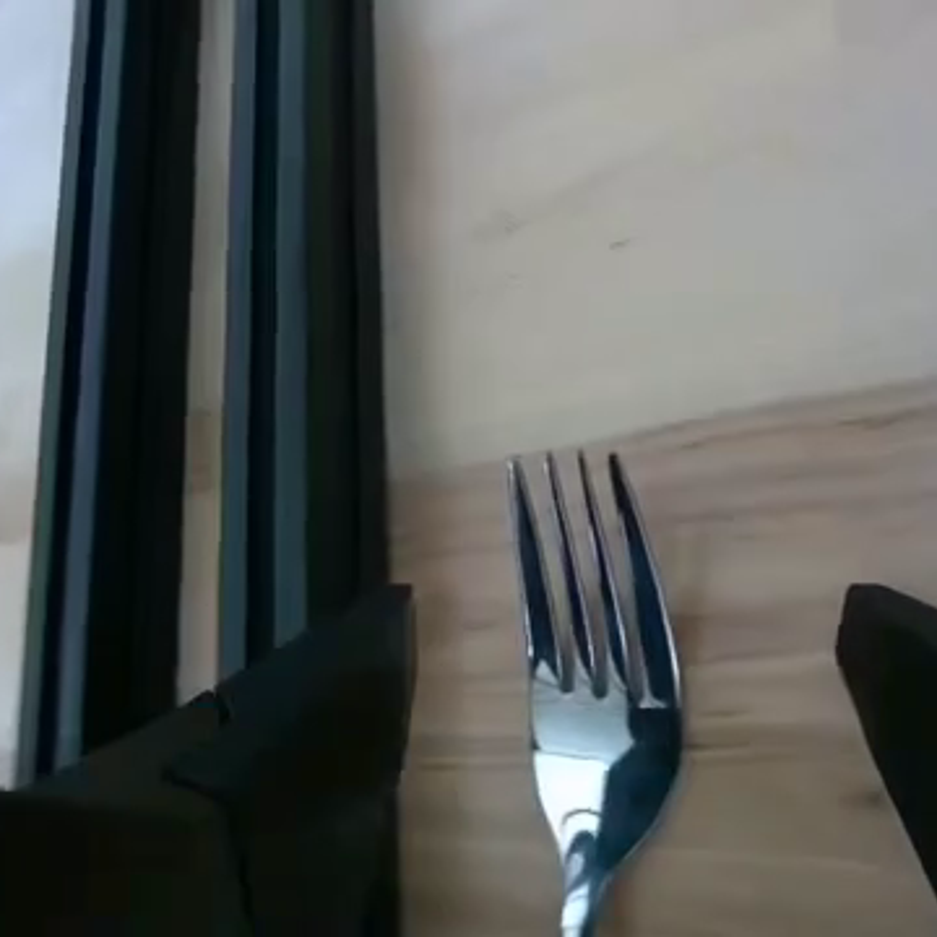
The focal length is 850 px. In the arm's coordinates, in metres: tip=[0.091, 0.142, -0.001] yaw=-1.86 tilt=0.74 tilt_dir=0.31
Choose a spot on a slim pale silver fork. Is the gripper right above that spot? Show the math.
Slim pale silver fork: at (586, 688)
Spot straight below the gripper: (664, 628)
Error right in the image ≈ -0.012 m
Error up in the image ≈ -0.008 m
Image right, in the arm's axes = (cos(yaw), sin(yaw)) = (cos(-1.86), sin(-1.86)) = (-0.285, -0.958)
Image up, in the arm's axes = (-sin(yaw), cos(yaw)) = (0.958, -0.285)
Move = error right × image right + error up × image up = -0.012 × (-0.285, -0.958) + (-0.008) × (0.958, -0.285) = (-0.004, 0.014) m
Goal = tip + move = (0.091, 0.142) + (-0.004, 0.014) = (0.087, 0.156) m
Distance to move = √((-0.004)² + 0.014²) = 0.015 m
Lined up (within 0.02 m)? 0.015 < 0.02, so yes
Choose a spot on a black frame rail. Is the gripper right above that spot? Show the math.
Black frame rail: at (238, 391)
Spot straight below the gripper: (664, 628)
Error right in the image ≈ -0.071 m
Error up in the image ≈ 0.042 m
Image right, in the arm's axes = (cos(yaw), sin(yaw)) = (cos(-1.86), sin(-1.86)) = (-0.285, -0.958)
Image up, in the arm's axes = (-sin(yaw), cos(yaw)) = (0.958, -0.285)
Move = error right × image right + error up × image up = -0.071 × (-0.285, -0.958) + 0.042 × (0.958, -0.285) = (0.060, 0.056) m
Goal = tip + move = (0.091, 0.142) + (0.060, 0.056) = (0.151, 0.198) m
Distance to move = √(0.060² + 0.056²) = 0.082 m
Lined up (within 0.02 m)? 0.082 ≥ 0.02, so no
